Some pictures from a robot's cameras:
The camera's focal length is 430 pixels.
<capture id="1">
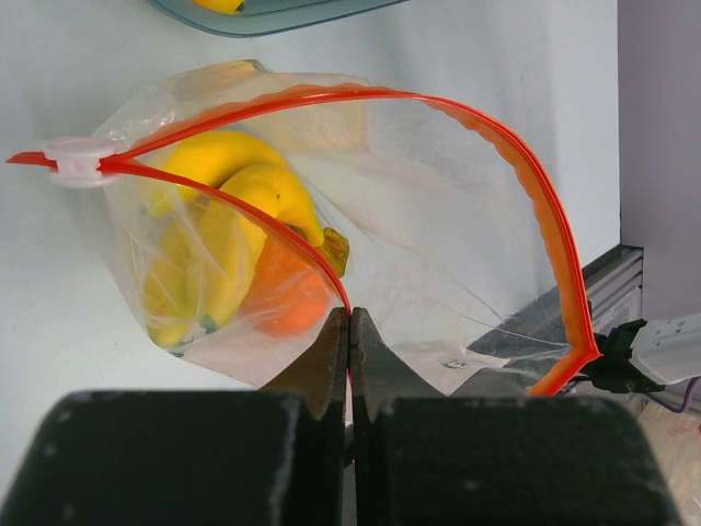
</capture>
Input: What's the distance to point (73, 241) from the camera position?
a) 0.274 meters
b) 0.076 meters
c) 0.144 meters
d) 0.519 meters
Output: a
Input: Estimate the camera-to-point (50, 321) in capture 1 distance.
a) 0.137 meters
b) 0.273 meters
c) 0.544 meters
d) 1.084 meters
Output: b
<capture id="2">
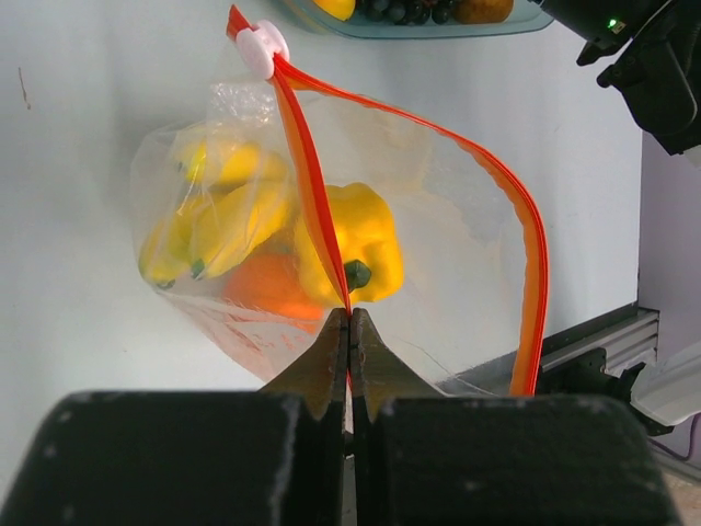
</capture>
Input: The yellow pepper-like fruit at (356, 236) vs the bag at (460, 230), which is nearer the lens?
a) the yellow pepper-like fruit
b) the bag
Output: a
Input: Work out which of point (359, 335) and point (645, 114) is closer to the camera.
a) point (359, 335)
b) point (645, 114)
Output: a
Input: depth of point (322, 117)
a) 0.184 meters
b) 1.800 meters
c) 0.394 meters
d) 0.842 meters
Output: c
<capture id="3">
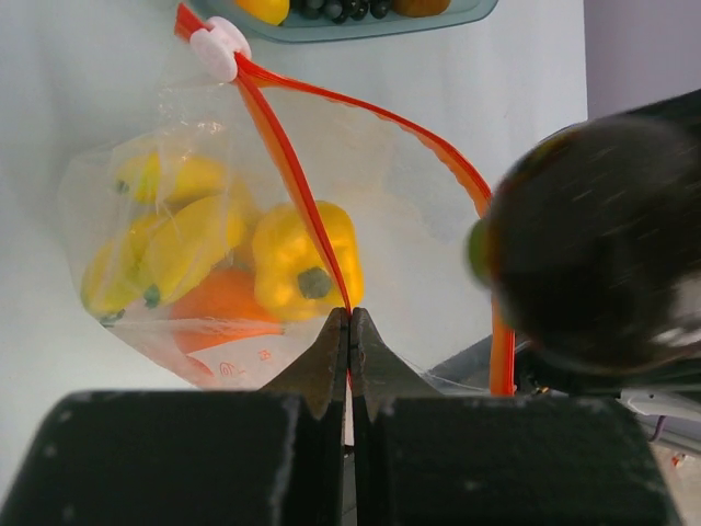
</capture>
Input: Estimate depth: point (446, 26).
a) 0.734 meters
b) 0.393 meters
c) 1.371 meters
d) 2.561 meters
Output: b
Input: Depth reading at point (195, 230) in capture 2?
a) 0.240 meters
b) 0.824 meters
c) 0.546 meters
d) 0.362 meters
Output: a
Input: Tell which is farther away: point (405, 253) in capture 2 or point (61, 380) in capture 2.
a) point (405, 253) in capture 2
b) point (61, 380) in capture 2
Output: a
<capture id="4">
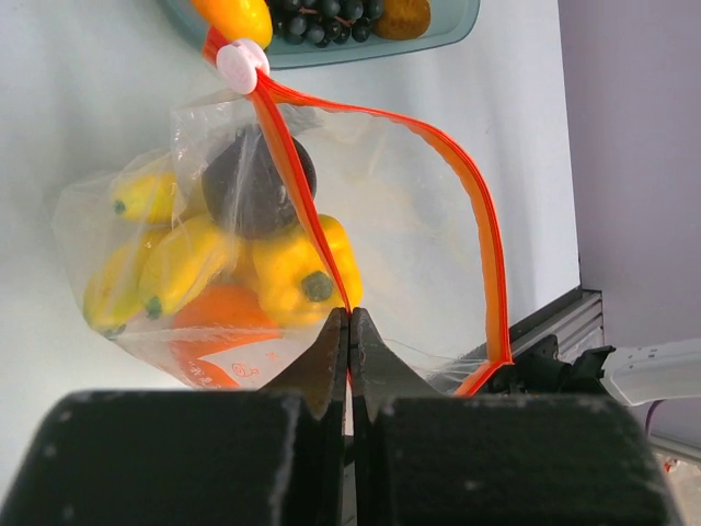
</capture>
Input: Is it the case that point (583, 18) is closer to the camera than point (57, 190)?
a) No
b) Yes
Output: a
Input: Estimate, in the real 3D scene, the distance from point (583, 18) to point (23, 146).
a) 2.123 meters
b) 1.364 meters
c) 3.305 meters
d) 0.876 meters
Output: d
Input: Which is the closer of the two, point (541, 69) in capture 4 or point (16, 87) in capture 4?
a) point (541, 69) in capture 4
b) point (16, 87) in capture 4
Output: b
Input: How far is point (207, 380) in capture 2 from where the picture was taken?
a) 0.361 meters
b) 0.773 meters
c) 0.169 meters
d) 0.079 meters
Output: a
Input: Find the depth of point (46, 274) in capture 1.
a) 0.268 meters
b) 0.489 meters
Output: a
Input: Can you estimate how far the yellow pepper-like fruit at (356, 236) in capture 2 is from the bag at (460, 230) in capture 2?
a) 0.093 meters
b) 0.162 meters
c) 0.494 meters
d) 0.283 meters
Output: d
